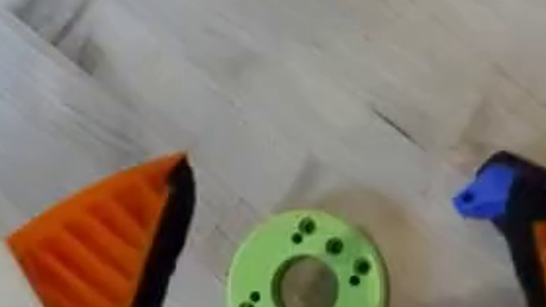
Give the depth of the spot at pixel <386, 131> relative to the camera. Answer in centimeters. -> 42.3 cm
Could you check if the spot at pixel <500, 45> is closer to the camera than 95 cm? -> yes
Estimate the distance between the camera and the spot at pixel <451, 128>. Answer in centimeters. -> 41.6 cm
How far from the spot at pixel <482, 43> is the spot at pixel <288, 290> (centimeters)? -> 18.6 cm
